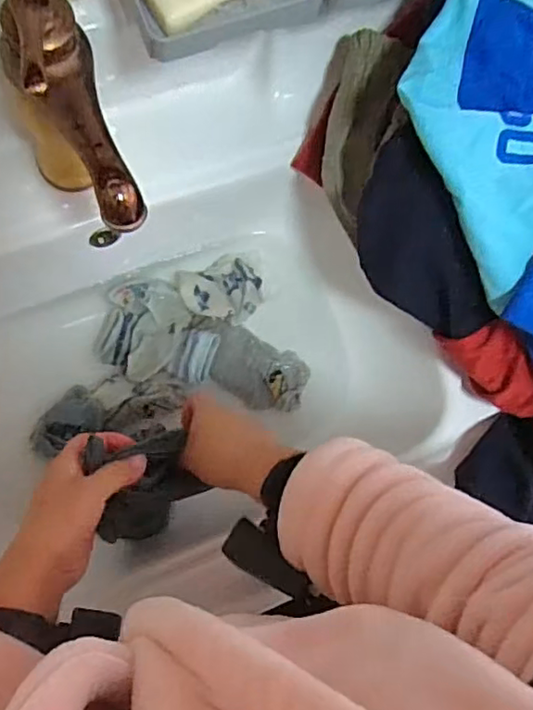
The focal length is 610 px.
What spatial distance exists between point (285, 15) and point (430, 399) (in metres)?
0.340

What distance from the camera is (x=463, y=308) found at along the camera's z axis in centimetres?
51.3

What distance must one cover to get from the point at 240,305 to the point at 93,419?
201 millimetres

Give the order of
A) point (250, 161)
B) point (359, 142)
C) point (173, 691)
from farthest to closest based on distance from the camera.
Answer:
point (250, 161) → point (359, 142) → point (173, 691)

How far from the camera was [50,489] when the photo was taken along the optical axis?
0.419 metres

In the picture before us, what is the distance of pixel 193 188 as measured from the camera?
631 millimetres

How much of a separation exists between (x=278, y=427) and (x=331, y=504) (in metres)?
0.289

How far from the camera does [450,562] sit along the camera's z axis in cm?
30.1

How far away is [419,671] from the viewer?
0.729ft

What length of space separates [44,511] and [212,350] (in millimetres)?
282

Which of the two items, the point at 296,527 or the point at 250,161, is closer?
the point at 296,527

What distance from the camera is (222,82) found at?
1.936ft

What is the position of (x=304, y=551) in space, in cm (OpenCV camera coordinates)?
(2.4, 12.3, 36.9)

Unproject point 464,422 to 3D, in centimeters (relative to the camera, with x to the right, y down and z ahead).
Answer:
(18.3, 6.4, 56.4)

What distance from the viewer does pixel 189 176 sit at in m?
0.625

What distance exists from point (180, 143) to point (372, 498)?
16.19 inches

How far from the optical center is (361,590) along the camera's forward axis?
0.338 m

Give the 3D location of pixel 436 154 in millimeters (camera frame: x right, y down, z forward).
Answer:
(122, -143, 461)

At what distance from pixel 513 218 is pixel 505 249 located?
23 mm

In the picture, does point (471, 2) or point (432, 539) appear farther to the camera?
point (471, 2)

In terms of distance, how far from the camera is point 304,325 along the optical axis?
2.206 feet

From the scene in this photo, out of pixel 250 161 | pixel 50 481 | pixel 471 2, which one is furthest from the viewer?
pixel 250 161
